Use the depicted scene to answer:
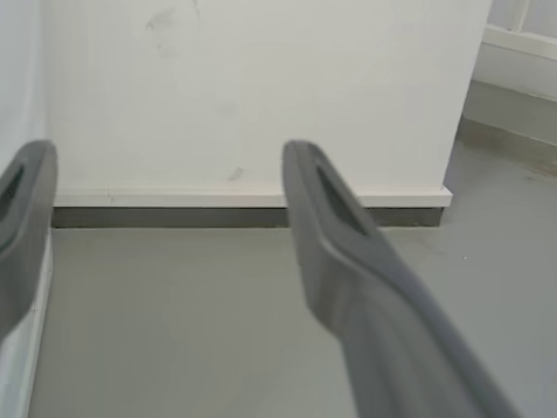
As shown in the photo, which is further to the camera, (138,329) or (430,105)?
(430,105)

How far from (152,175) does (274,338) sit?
1.104 ft

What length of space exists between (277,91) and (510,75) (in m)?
0.966

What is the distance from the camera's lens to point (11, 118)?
1.668 ft

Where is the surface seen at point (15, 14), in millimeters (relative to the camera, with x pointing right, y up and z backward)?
(-253, 188, -511)

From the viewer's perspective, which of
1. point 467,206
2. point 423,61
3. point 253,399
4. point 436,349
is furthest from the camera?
point 467,206

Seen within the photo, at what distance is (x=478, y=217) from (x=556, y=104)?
611 mm

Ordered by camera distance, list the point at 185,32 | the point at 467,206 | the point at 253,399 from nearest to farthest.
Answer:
1. the point at 253,399
2. the point at 185,32
3. the point at 467,206

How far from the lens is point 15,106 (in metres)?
0.531

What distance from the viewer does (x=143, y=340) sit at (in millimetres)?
822

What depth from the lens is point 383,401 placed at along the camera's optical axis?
8.0cm

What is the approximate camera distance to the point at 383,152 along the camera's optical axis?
3.420ft

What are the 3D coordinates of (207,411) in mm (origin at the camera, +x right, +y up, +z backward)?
(-90, -246, -744)

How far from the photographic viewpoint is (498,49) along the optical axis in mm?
1632

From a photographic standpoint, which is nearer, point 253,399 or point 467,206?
point 253,399

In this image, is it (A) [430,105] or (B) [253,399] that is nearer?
(B) [253,399]

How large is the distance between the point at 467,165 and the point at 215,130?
68.0cm

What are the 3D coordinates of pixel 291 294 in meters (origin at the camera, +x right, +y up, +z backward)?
(0.016, -0.130, -0.945)

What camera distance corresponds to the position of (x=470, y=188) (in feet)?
4.282

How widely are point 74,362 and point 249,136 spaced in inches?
17.67

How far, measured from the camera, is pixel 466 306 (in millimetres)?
987

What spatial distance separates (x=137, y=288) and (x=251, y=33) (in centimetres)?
43.8

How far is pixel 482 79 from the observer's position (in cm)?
168.9
